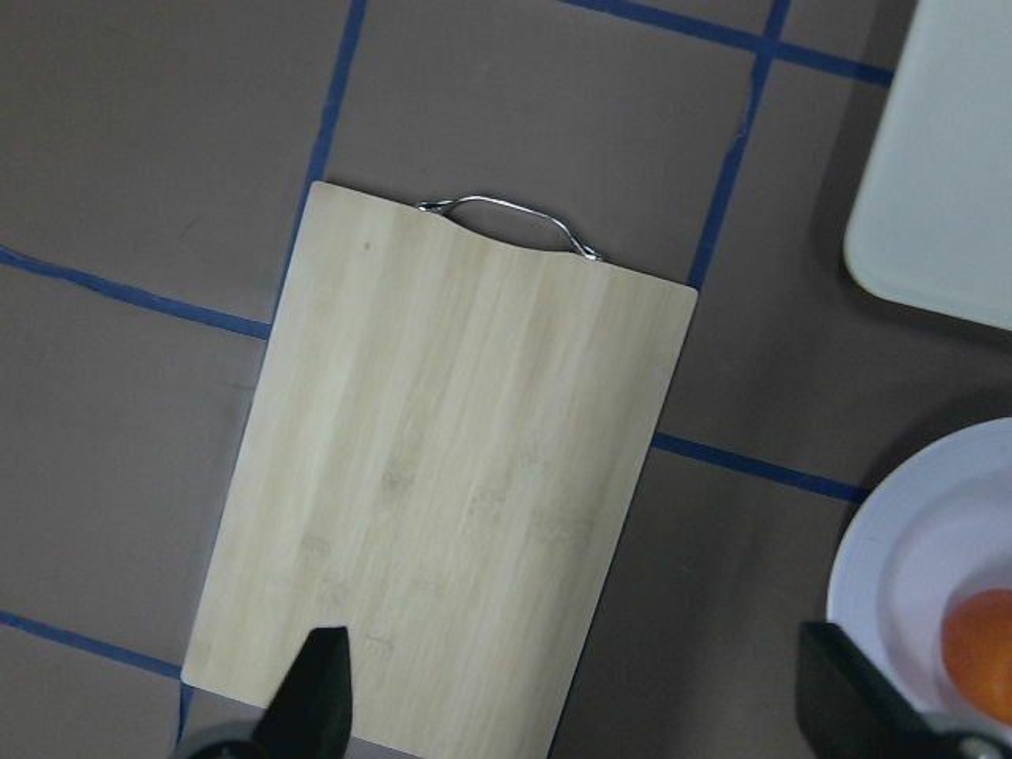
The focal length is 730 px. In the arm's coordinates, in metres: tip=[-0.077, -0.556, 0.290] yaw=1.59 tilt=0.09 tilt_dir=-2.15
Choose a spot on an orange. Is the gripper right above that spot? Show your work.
Orange: at (978, 625)
Spot straight below the gripper: (571, 446)
Error right in the image: about 0.235 m
Error up in the image: about -0.106 m
Image right, in the arm's axes = (cos(yaw), sin(yaw)) = (cos(1.59), sin(1.59)) = (-0.019, 1.000)
Image up, in the arm's axes = (-sin(yaw), cos(yaw)) = (-1.000, -0.019)
Move = error right * image right + error up * image up = 0.235 * (-0.019, 1.000) + (-0.106) * (-1.000, -0.019) = (0.102, 0.237) m
Goal = tip + move = (-0.077, -0.556) + (0.102, 0.237) = (0.025, -0.319) m
Length of the move = sqrt(0.102^2 + 0.237^2) = 0.258 m
Lined up (within 0.02 m)? 0.258 >= 0.02, so no
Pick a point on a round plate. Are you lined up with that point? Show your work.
Round plate: at (925, 544)
Spot straight below the gripper: (571, 446)
Error right in the image: about 0.211 m
Error up in the image: about -0.061 m
Image right, in the arm's axes = (cos(yaw), sin(yaw)) = (cos(1.59), sin(1.59)) = (-0.019, 1.000)
Image up, in the arm's axes = (-sin(yaw), cos(yaw)) = (-1.000, -0.019)
Move = error right * image right + error up * image up = 0.211 * (-0.019, 1.000) + (-0.061) * (-1.000, -0.019) = (0.057, 0.212) m
Goal = tip + move = (-0.077, -0.556) + (0.057, 0.212) = (-0.020, -0.344) m
Length of the move = sqrt(0.057^2 + 0.212^2) = 0.220 m
Lined up (within 0.02 m)? 0.220 >= 0.02, so no
